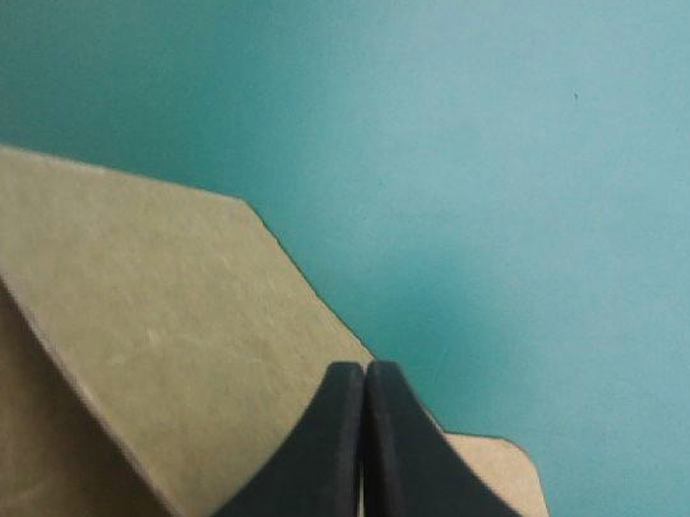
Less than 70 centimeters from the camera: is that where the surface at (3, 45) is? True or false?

True

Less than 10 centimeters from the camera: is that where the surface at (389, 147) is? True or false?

False

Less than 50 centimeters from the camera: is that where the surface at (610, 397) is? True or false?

True

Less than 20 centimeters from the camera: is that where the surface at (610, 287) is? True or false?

False

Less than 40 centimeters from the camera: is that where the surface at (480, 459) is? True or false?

True

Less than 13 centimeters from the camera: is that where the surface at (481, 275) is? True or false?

False

